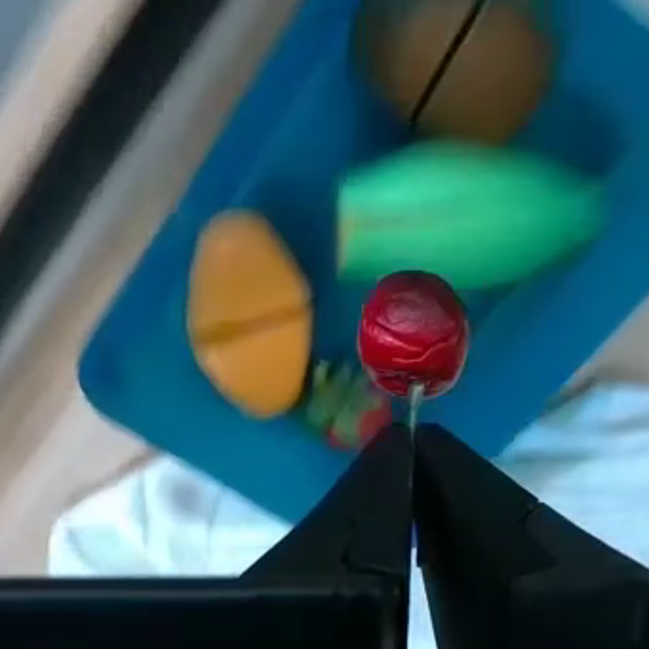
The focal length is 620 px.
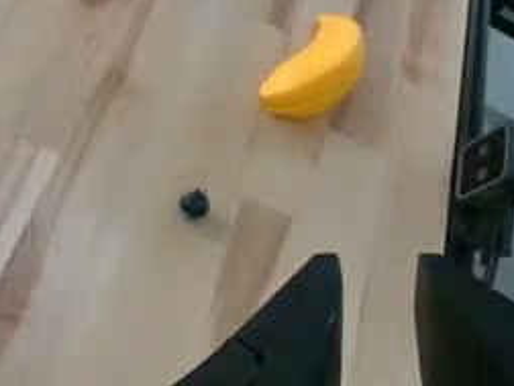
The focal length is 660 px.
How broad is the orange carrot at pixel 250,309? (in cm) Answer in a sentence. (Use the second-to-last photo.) The width across the orange carrot at pixel 250,309 works out to 4.5 centimetres.
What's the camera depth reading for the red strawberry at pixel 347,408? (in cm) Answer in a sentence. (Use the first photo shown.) Relative to the camera, the red strawberry at pixel 347,408 sits at a depth of 24.0 centimetres.
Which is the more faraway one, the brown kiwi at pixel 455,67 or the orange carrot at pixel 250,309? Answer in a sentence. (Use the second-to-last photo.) Between the brown kiwi at pixel 455,67 and the orange carrot at pixel 250,309, the one lying at greater depth is the orange carrot.
